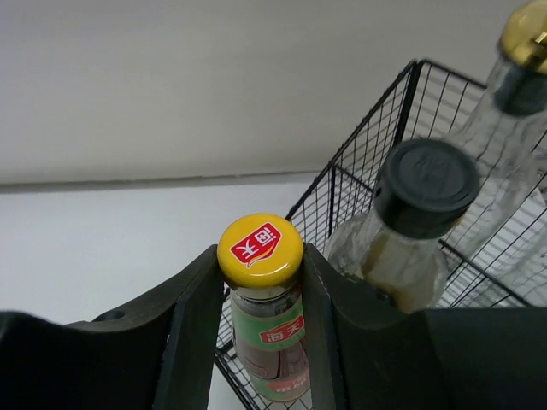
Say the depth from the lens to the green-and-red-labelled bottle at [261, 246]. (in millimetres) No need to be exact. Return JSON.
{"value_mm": 126}
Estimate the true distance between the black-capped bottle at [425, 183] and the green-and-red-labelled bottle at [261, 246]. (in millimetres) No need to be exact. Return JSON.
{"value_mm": 61}
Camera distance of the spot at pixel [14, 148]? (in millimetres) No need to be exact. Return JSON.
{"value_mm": 482}
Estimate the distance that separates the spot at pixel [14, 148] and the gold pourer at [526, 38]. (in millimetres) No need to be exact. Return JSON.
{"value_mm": 592}
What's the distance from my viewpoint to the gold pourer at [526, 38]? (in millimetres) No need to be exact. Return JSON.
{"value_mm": 114}
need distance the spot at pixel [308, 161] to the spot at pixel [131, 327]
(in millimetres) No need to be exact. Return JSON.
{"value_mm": 445}
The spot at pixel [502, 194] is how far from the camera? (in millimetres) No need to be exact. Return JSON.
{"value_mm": 165}
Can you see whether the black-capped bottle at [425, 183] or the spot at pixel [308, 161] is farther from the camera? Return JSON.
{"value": "spot at pixel [308, 161]"}
